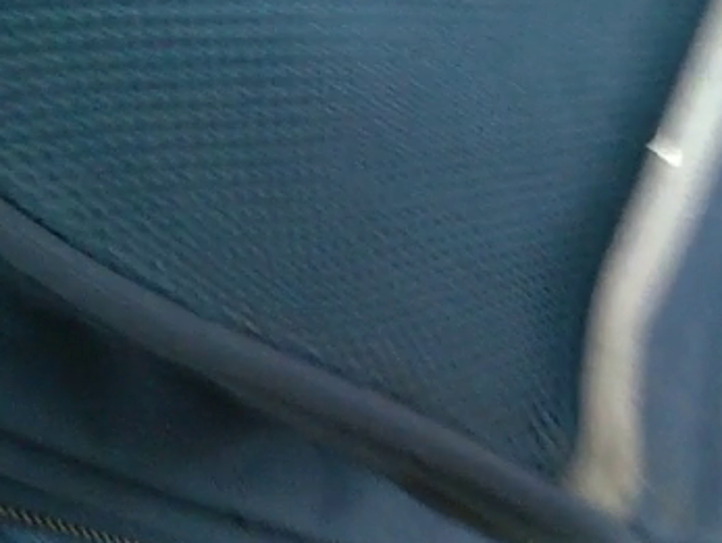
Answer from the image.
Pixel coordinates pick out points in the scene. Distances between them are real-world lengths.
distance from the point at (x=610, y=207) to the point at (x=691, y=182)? ~16mm
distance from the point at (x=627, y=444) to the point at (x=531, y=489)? ~17mm
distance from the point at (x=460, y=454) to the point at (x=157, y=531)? ~47mm
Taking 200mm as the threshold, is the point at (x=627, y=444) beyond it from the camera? no
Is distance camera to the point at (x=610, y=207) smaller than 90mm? no
